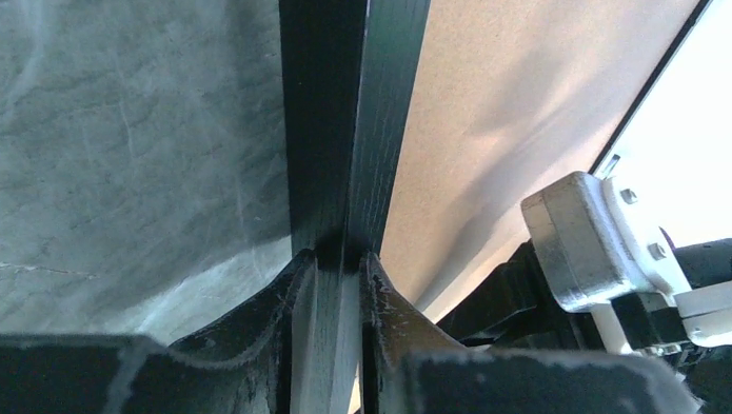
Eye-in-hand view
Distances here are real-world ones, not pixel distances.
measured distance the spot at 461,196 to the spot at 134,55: 211 mm.
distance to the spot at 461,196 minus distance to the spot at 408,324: 180 mm.
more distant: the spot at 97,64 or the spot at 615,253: The spot at 615,253.
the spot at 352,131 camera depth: 98 mm.
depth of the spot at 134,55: 79 mm.
